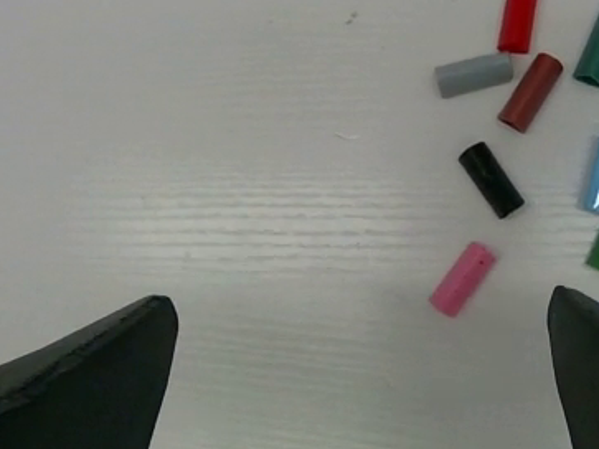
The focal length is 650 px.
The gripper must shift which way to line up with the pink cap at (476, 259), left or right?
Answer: right
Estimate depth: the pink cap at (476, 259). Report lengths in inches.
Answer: 10.2
